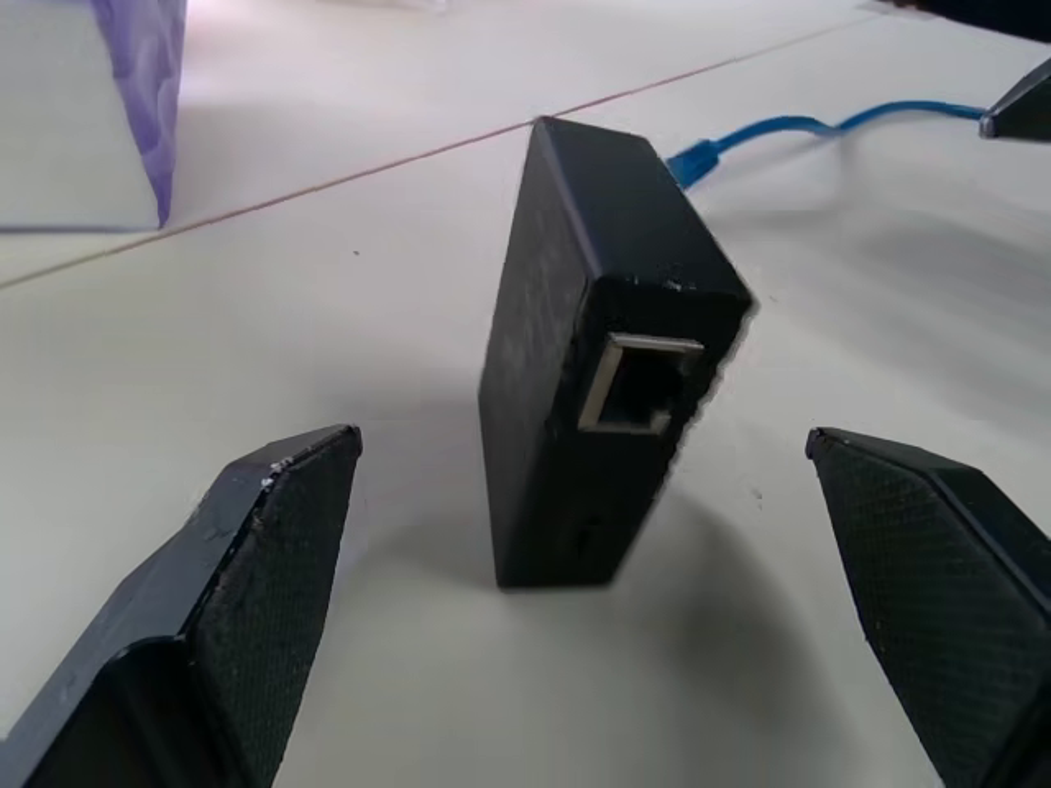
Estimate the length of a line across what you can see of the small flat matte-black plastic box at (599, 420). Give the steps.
Physical span ≈ 7.0 cm
Endpoints: (566, 586), (655, 152)
Span in the image = √((655 - 566)² + (586 - 152)²) = 443 px
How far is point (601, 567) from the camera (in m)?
0.103
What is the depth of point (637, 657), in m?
0.101
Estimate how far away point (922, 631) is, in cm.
7.1
